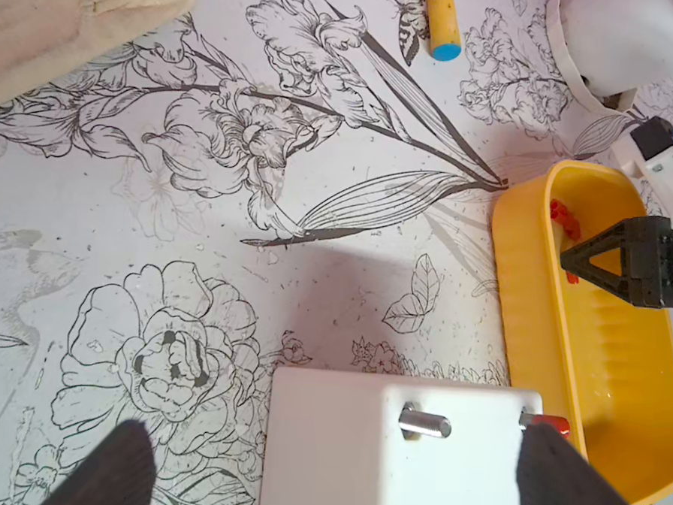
What's the distance to the spot at pixel <644, 373> from the camera position? (Unit: millimetres) Digits only.
=> 480
From this vantage point, how far off is the spot at pixel <285, 482>? (Unit: millimetres) Digits only.
=> 283
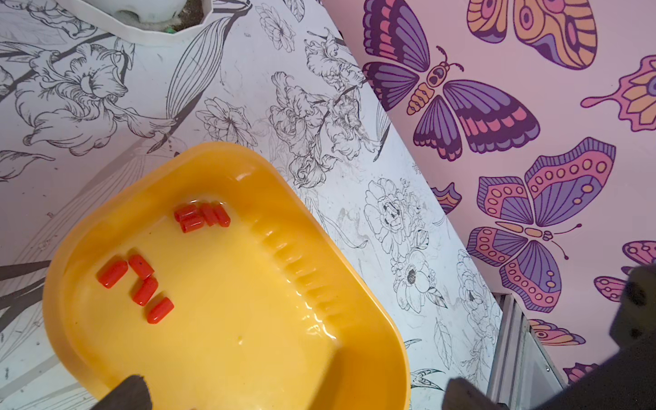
What's the distance to the spot at pixel <550, 273> from the camera position? (Unit: millimetres) Digits only.
=> 566
From this vantage point, how far off is the spot at pixel <102, 199>? (Unit: millimetres) Digits only.
=> 202
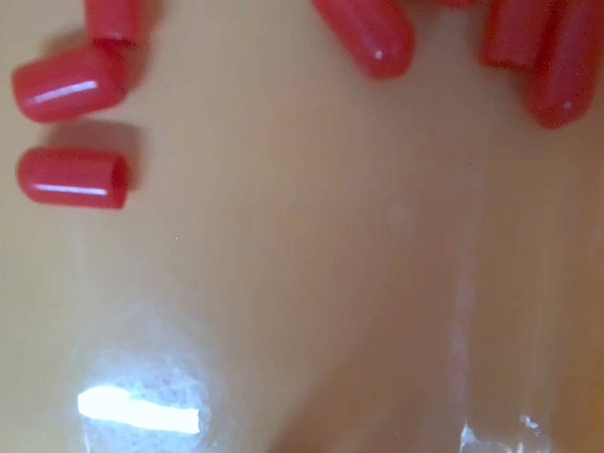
What's the distance to the spot at pixel <543, 46> from the camera position? (Unit: millimetres) Digits only.
=> 77
From this vantage point, how far off is the spot at pixel <235, 129>? (Unit: millimetres) Digits only.
=> 83
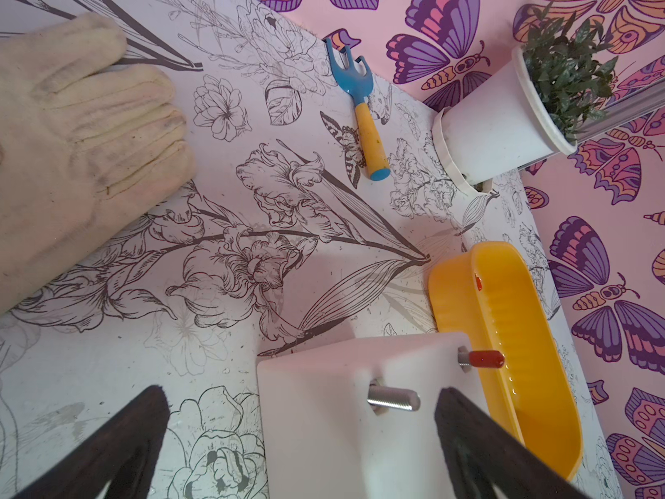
What's the distance to the spot at pixel <266, 75> from the camera position? (Unit: millimetres) Digits only.
=> 299
From this vantage point, how far off is the spot at pixel <44, 427>? (Unit: millimetres) Digits only.
=> 131
